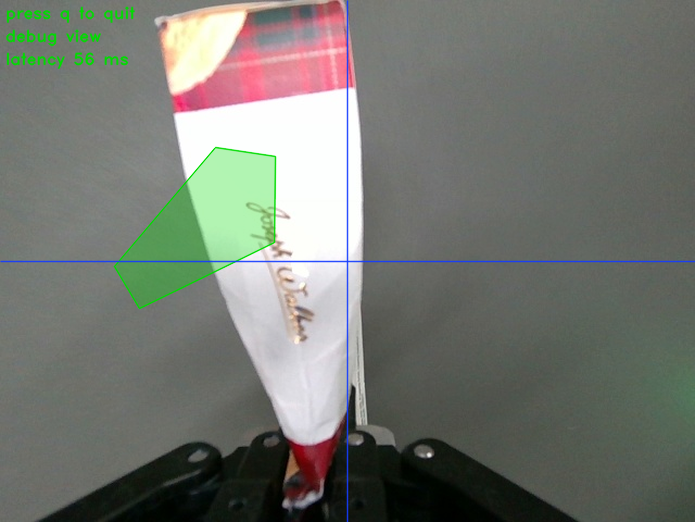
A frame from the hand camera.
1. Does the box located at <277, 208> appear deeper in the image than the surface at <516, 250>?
No.
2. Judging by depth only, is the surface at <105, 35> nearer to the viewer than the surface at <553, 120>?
Yes.
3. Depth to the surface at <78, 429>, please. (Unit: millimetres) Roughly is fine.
252 mm.
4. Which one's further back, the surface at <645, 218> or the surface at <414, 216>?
The surface at <645, 218>.
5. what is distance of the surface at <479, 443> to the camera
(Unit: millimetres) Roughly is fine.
318 mm.
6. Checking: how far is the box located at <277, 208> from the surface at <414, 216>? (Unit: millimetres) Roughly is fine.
201 mm.
